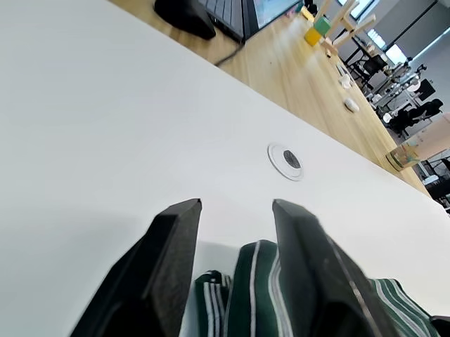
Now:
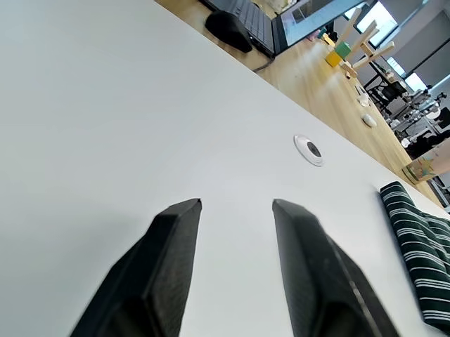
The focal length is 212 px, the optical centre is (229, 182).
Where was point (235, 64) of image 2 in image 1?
[192, 57]
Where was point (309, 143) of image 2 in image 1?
[285, 152]
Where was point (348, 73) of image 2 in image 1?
[328, 51]
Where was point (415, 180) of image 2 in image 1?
[400, 166]
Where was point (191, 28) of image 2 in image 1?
[132, 15]
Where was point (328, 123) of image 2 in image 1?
[308, 117]
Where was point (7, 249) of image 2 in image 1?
out of view
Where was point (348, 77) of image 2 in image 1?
[328, 56]
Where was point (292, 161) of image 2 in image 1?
[265, 179]
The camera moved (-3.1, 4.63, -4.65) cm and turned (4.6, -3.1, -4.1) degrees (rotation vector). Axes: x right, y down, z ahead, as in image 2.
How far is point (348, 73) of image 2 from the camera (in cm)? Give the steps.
In image 1: (328, 51)
Lens distortion: small
Without the rotation = (328, 51) rotated by (-4.6, 3.1, 4.1) degrees = (346, 78)
Disparity in y = 78 − 73 = 5 px, too small to triangulate
Depth by eye ≈ 97.3 cm
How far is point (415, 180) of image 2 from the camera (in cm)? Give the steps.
In image 1: (400, 166)
Lens distortion: small
Without the rotation = (400, 166) rotated by (-4.6, 3.1, 4.1) degrees = (420, 196)
Disparity in y = 196 − 180 = 16 px
Pixels from centre = 196 − 182 = 14 px
Depth = (focal length × move down − pixels from centre × move ahead) / disparity = (212 × 4.63 − 14 × (-4.65)) / 16 = (981.56 − (-65.1)) / 16 = 1046.66 / 16 = 65.4 cm
